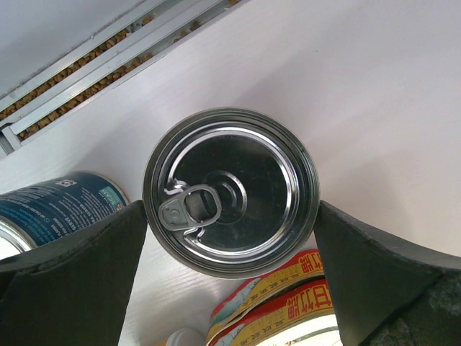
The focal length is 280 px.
- If this photo were mirrored by mistake, on which side of the small can at (44, 212) would the metal can at (231, 192) appear, right or left? Format: JSON
- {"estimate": "left"}
- Which way, right or left in the image, would the small can at (44, 212) be shoved if the metal can at (231, 192) were pushed straight into it? Format: JSON
- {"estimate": "left"}
